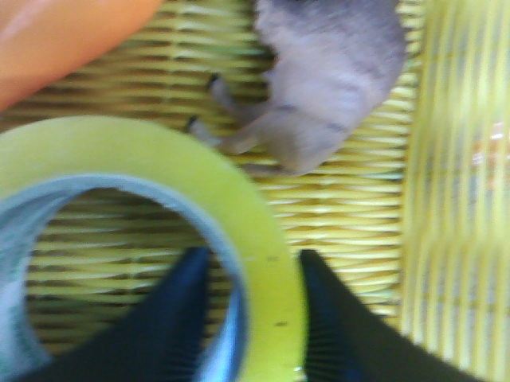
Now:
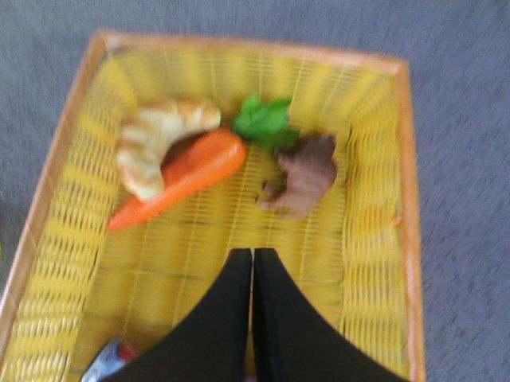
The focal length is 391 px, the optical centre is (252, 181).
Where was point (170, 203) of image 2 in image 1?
out of view
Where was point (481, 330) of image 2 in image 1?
out of view
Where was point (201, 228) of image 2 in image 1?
hidden
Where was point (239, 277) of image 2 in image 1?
on the gripper
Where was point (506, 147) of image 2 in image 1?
out of view
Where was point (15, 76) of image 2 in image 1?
out of view
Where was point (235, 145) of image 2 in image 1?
out of view
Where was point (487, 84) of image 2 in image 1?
out of view
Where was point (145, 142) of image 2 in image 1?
out of view
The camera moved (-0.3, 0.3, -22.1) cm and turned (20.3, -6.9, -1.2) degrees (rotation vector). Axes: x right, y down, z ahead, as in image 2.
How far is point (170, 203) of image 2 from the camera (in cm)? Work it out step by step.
Match in image 1: out of view, so can't triangulate
Depth by eye ≈ 34.3 cm
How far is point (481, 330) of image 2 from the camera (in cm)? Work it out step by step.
Match in image 1: out of view, so can't triangulate
Depth by eye ≈ 35.0 cm
